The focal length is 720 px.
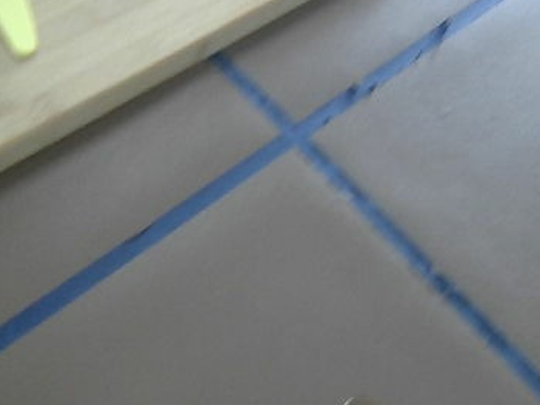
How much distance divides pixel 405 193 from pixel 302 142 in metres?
0.06

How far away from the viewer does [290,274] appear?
34.6cm

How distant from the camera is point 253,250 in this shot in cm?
35.1

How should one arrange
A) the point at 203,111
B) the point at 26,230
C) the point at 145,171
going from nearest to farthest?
the point at 26,230
the point at 145,171
the point at 203,111

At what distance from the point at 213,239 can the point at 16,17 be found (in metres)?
0.15

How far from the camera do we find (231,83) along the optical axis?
0.40m

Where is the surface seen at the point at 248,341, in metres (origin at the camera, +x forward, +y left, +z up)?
(0.327, 0.010, -0.064)

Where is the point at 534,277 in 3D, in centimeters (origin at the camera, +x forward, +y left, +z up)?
(36.2, -13.8, -3.9)

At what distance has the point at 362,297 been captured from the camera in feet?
1.13

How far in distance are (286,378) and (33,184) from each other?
154 millimetres

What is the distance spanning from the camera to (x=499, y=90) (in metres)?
0.43

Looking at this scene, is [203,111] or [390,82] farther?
[390,82]

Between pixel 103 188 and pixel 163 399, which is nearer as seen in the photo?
pixel 163 399

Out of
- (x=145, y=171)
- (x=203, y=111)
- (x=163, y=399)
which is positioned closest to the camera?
(x=163, y=399)

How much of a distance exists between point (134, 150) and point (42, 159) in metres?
0.04

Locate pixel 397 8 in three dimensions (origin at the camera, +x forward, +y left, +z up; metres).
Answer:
(0.450, -0.080, 0.121)

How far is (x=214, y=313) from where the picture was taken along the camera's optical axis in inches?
13.07

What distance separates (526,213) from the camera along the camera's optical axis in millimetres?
382

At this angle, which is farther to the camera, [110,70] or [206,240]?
[110,70]

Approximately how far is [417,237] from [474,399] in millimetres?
87

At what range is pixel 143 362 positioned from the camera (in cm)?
31.6

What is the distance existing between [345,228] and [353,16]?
5.89 inches

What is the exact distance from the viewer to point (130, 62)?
0.38 meters
